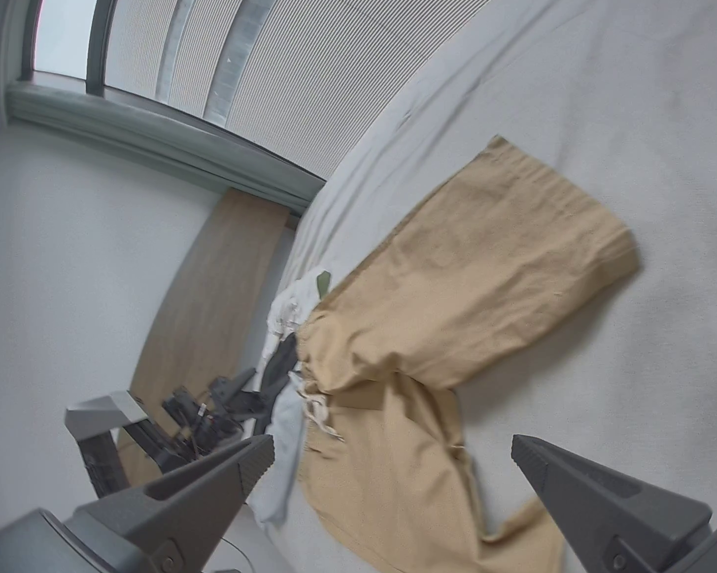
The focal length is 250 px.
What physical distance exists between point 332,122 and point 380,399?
4.323 ft

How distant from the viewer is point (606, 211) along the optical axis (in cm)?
11.3

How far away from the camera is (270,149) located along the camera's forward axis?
132.1 cm

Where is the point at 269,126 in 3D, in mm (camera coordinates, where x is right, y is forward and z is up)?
(-479, 1213, 834)

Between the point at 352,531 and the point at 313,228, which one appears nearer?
the point at 352,531

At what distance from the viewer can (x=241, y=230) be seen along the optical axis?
129.9 centimetres

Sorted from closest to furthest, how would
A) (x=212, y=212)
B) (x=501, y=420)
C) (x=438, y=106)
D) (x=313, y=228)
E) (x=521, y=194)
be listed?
(x=501, y=420) < (x=521, y=194) < (x=438, y=106) < (x=313, y=228) < (x=212, y=212)

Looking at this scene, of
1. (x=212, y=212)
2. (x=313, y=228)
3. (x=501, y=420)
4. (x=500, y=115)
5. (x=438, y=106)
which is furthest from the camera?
(x=212, y=212)

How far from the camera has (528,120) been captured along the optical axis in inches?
8.74

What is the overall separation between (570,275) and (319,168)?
58.24 inches

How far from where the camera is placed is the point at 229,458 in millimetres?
67

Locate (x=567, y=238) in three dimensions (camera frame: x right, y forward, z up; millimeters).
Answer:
(130, 129, 34)

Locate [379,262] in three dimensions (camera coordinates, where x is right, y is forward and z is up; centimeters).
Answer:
(3.3, 39.9, 3.8)

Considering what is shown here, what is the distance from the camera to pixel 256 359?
42.47 inches

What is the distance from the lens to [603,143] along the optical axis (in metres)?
0.136

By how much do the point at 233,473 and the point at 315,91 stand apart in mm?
1403

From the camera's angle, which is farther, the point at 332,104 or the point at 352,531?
the point at 332,104

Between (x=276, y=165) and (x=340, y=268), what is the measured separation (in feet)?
3.368

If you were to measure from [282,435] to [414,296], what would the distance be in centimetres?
42.3

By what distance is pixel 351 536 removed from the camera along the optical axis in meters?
0.206

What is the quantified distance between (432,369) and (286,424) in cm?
43.3

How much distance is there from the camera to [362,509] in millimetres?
219

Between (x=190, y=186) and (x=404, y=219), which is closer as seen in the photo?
(x=404, y=219)
